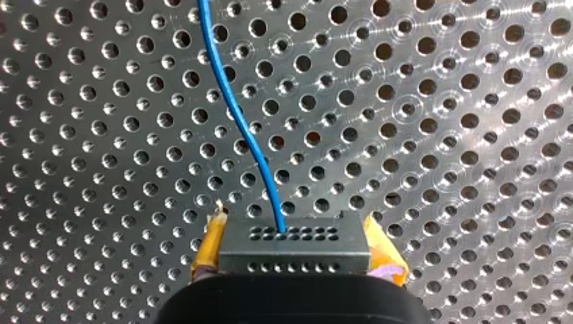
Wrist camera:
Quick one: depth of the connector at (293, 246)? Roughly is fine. Depth: 11 cm.
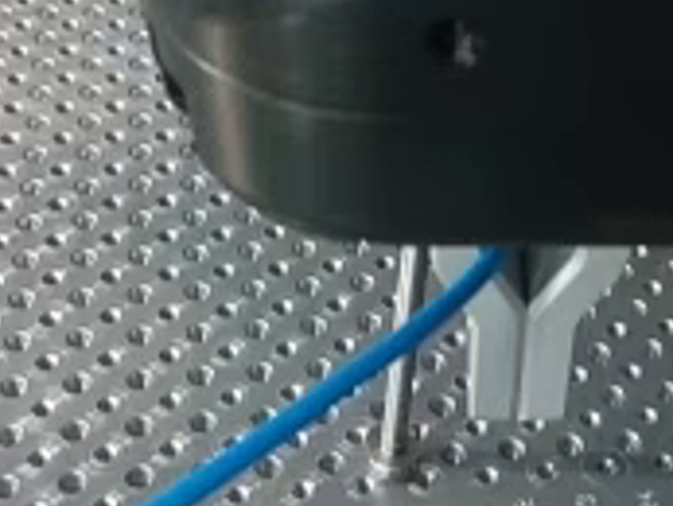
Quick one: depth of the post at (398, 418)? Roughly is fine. Depth: 36 cm.
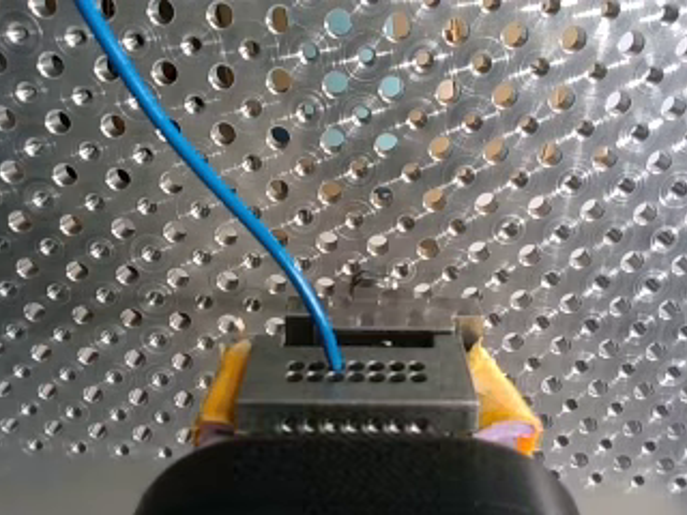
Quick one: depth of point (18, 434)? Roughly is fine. Depth: 30 cm.
